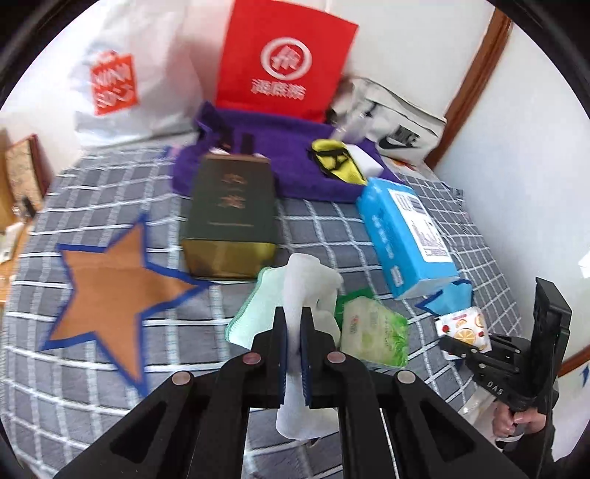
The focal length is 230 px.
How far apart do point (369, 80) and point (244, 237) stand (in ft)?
1.495

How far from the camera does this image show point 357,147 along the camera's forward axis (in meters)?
0.397

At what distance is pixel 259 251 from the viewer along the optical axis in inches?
7.04

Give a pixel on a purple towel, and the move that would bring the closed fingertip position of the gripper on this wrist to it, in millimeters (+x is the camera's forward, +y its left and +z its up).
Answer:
[280, 147], offset (235, 19, 225)

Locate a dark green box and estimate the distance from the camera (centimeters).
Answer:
[232, 214], 17.6 centimeters

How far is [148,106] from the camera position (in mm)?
237

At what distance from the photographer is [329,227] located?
0.286 m

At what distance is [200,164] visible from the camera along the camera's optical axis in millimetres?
206

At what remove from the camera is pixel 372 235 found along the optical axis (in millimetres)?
291

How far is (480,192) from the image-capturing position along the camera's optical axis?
0.517m

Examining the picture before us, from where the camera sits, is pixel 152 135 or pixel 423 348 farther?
pixel 152 135

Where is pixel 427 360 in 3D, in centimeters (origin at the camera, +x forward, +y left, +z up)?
(21.2, -16.0, -12.4)

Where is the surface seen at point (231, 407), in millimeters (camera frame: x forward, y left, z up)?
(52, 17, -42)

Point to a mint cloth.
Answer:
(251,310)

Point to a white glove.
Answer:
(308,276)

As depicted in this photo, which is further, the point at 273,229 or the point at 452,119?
the point at 452,119

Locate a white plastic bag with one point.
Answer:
(122,74)

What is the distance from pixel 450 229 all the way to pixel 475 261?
0.090 metres

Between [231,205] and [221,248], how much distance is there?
0.124 feet

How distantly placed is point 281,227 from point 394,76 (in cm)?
57.3

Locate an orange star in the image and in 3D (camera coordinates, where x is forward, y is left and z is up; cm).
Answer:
[107, 291], at (16.2, 17.6, -3.4)

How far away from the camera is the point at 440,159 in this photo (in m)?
0.650

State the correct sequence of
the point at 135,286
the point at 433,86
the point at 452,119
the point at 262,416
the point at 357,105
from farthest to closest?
1. the point at 452,119
2. the point at 433,86
3. the point at 357,105
4. the point at 135,286
5. the point at 262,416
